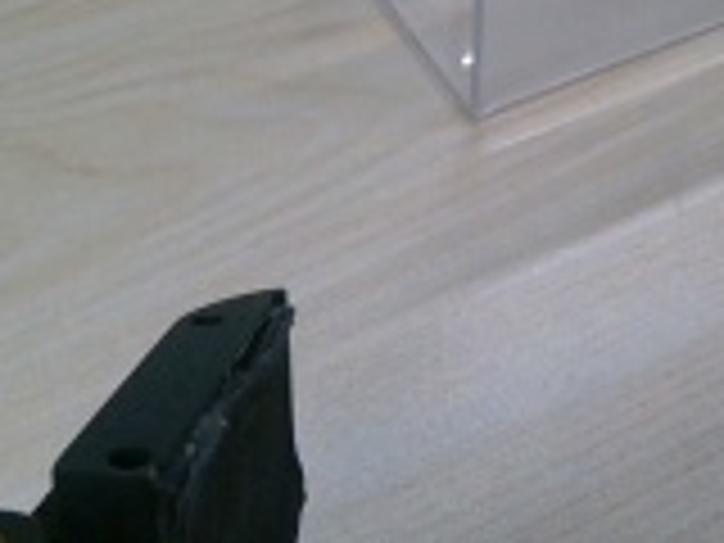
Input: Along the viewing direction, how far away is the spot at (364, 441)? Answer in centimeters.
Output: 15.3 centimeters
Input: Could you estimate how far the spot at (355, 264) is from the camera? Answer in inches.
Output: 6.8 inches
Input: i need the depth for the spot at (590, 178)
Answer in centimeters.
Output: 17.9 centimeters
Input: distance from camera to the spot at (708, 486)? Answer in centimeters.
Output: 14.2 centimeters
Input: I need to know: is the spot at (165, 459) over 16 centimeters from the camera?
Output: No
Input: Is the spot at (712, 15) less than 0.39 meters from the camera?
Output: Yes
